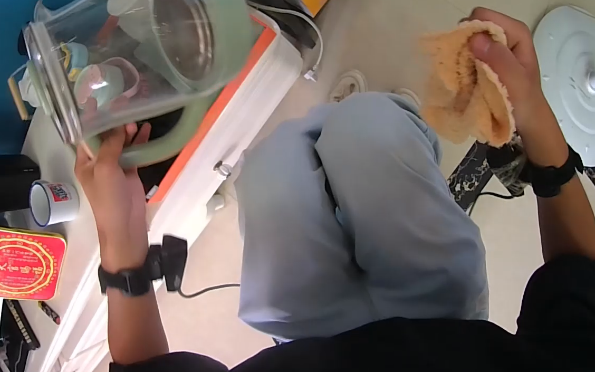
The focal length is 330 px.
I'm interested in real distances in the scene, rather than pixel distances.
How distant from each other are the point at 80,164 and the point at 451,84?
34.8 cm

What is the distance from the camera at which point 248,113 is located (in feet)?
2.053

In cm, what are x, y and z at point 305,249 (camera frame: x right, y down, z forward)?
(0.9, 6.9, 35.0)

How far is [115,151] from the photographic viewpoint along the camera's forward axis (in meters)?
0.280

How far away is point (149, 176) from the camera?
20.08 inches

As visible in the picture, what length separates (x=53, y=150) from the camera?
1.597 feet

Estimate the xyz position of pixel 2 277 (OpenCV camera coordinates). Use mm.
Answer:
(-551, 204, 414)

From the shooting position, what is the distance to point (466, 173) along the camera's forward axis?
2.462 feet

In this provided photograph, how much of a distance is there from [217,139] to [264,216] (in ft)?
0.977

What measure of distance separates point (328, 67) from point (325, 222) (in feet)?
1.868

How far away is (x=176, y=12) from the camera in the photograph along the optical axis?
0.280 meters

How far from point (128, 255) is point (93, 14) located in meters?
0.482

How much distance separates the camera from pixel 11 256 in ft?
1.346

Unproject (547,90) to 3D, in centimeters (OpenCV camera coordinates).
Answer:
(67.3, -21.5, 63.6)

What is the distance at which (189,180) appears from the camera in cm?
61.0

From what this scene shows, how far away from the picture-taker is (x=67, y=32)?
0.428 metres
